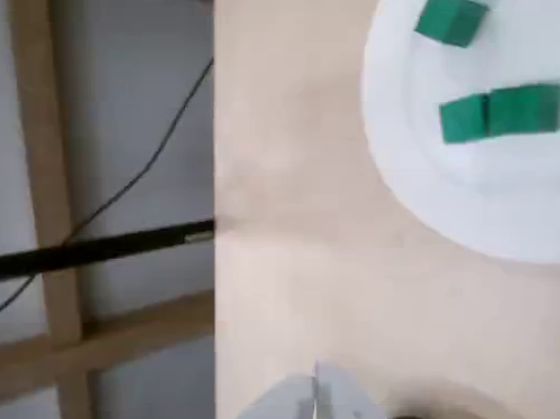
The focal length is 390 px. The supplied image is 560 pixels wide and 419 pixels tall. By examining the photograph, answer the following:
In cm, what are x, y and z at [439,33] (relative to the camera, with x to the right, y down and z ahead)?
(7.4, -8.3, 20.5)

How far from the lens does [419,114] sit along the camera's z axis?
23.1 cm

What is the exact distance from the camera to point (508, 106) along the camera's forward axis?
18.9 cm

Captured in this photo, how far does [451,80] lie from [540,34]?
3.9 cm

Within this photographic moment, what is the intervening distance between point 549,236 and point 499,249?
0.021 m

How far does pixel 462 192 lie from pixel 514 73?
5.8 cm

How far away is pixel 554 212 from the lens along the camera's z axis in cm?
19.3

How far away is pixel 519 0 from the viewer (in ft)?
0.650

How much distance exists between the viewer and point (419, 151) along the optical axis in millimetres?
234

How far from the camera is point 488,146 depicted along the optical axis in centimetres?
21.1

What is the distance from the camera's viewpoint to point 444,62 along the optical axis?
0.721 feet

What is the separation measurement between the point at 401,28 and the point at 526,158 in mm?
94

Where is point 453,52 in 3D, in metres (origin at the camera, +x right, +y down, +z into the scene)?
(0.085, -0.078, 0.217)

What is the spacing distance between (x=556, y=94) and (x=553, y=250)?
6.8 centimetres

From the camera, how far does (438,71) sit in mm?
222

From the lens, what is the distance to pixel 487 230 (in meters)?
0.212

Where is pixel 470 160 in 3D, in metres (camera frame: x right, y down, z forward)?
(0.095, -0.024, 0.217)
